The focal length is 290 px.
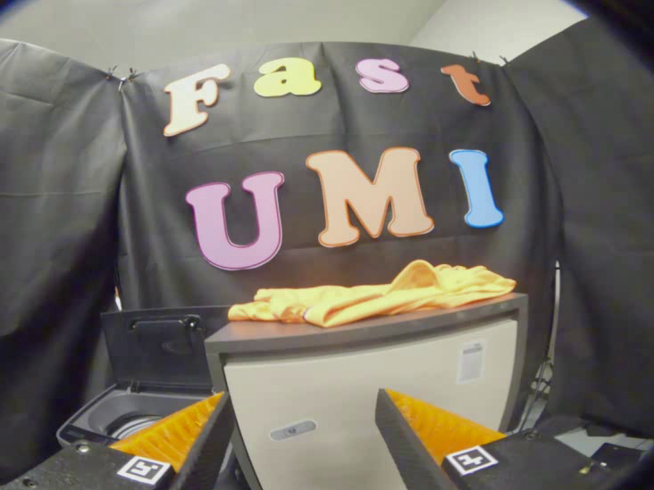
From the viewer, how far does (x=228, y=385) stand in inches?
10.07

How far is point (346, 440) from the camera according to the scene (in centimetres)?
25.7

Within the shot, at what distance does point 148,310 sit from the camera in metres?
0.530

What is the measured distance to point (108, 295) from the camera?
0.655 metres

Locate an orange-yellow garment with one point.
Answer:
[375,293]

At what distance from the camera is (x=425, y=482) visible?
5.7 cm

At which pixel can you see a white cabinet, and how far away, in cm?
(353,406), 26.1 cm

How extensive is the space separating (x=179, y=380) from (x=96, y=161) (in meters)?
0.732

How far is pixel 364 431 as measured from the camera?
0.850ft

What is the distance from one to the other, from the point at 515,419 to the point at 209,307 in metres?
1.376

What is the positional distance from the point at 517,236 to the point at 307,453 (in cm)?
92.9

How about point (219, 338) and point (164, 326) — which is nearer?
point (219, 338)

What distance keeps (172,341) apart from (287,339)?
1.323 feet

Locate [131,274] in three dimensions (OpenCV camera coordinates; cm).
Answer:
(-54.9, 8.2, 69.3)

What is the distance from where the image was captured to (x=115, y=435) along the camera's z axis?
0.352 m

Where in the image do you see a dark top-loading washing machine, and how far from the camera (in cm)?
[121, 419], 41.0 cm

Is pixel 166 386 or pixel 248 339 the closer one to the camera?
pixel 248 339

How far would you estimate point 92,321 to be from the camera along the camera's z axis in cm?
58.3

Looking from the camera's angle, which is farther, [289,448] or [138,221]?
[138,221]

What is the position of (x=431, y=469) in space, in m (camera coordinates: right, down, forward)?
(0.034, 0.075, 0.058)
